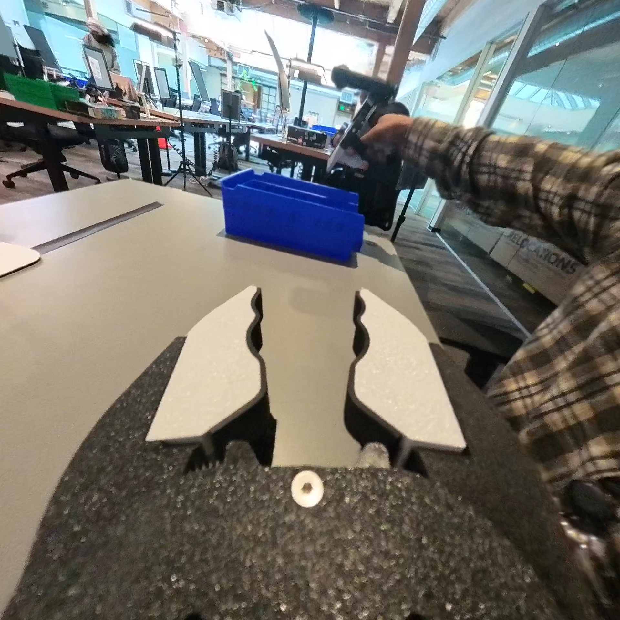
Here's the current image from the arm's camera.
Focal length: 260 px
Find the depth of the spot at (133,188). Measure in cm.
It's 67.0 cm away.

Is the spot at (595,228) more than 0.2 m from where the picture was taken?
yes

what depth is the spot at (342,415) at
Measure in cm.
Its depth is about 25.0 cm.

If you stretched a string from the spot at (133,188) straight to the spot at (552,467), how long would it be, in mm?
About 939 mm apart.

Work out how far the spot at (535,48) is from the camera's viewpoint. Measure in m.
2.728 m or so.

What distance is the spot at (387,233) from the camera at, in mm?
Looks like 3502 mm.

